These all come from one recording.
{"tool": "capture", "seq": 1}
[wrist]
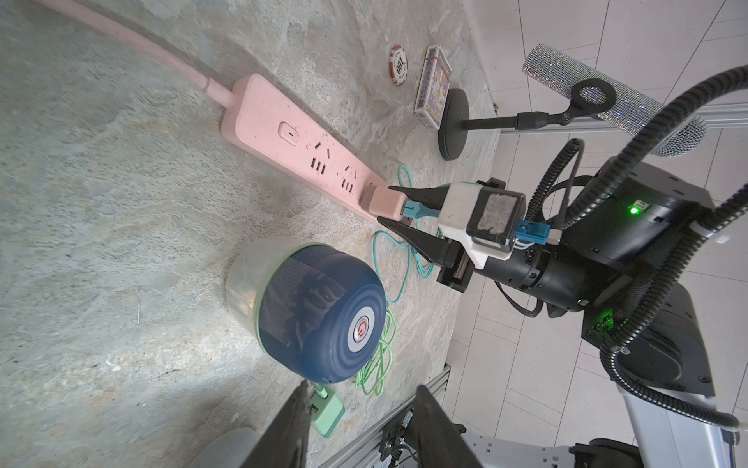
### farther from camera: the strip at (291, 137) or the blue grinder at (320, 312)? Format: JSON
{"answer": "strip"}

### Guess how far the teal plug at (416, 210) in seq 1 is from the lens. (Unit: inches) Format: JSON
{"answer_in": 10.8}

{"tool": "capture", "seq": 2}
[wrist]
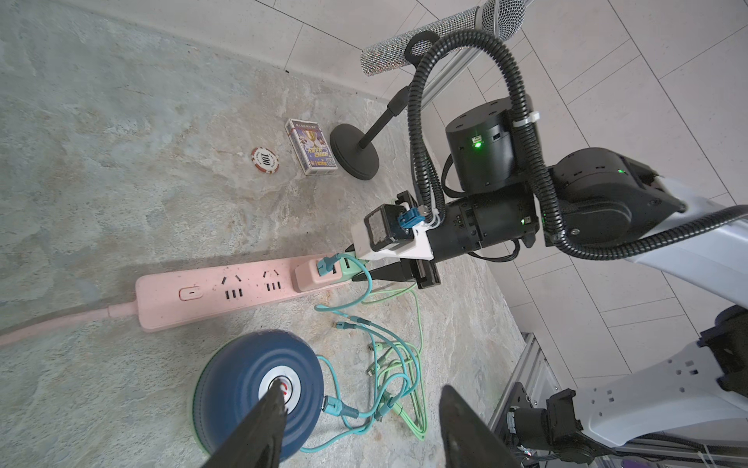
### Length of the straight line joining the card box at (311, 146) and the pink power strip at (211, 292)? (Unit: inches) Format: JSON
{"answer_in": 10.5}

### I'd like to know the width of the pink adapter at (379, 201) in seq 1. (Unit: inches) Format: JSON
{"answer_in": 1.2}

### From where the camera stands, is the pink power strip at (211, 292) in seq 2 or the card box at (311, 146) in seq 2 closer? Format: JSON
{"answer": "pink power strip"}

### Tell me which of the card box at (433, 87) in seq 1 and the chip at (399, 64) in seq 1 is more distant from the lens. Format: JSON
{"answer": "card box"}

